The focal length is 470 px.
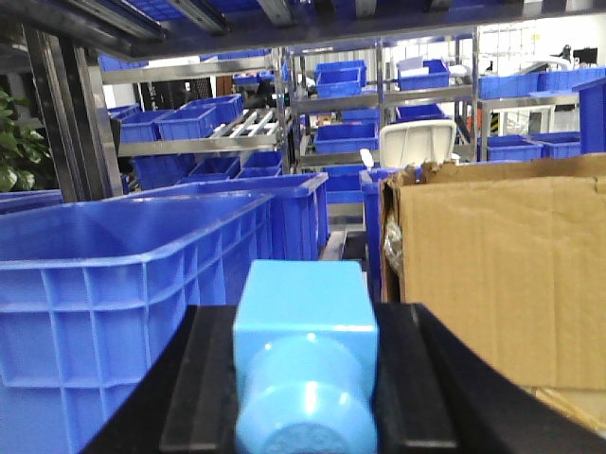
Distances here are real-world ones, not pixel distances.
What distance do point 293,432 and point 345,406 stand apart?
0.010 meters

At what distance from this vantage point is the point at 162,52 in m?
1.028

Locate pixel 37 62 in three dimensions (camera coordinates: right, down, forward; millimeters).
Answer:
(-519, -298, 909)

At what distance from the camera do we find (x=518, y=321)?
0.359 metres

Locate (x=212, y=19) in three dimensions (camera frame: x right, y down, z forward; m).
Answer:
(-0.176, -0.379, 0.899)

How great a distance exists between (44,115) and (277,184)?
50.3cm

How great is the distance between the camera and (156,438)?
70 mm

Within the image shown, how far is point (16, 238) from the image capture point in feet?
1.931

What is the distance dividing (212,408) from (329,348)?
2.5 cm

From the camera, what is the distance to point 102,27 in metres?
0.898

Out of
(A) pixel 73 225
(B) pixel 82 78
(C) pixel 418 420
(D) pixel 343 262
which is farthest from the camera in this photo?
(B) pixel 82 78

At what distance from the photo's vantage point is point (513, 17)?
0.947m

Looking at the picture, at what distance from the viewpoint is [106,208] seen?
705mm

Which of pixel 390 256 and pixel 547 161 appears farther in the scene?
pixel 547 161

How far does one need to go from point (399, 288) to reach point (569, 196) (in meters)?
0.146

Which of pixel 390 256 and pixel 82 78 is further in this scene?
pixel 82 78

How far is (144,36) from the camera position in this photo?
0.980m

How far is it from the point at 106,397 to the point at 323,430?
284mm

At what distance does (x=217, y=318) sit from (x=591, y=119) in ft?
3.078

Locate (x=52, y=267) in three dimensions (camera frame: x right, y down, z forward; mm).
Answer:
(-151, 31, 281)

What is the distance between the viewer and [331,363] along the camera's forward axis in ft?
0.288

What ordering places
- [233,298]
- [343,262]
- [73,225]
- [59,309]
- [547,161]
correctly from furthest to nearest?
[73,225], [547,161], [233,298], [59,309], [343,262]
